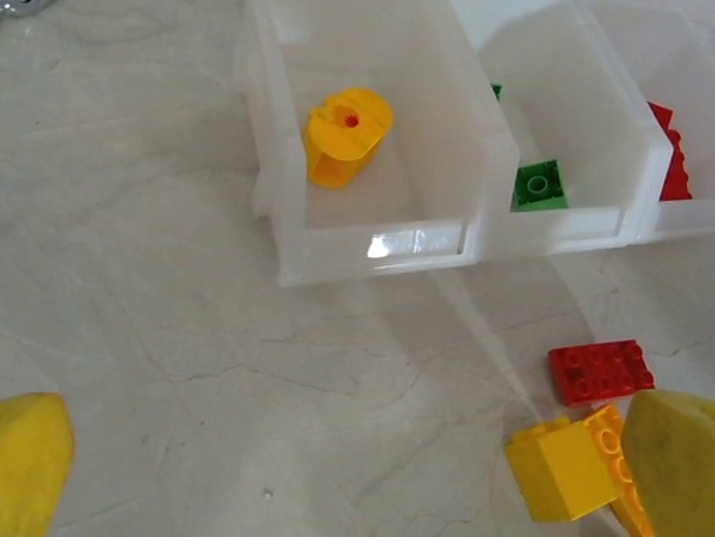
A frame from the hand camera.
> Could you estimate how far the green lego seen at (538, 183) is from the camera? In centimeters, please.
38 cm
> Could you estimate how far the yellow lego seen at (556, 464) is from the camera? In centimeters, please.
27 cm
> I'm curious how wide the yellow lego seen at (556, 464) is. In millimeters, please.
43 mm
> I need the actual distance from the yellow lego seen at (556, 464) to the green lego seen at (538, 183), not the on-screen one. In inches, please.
7 in
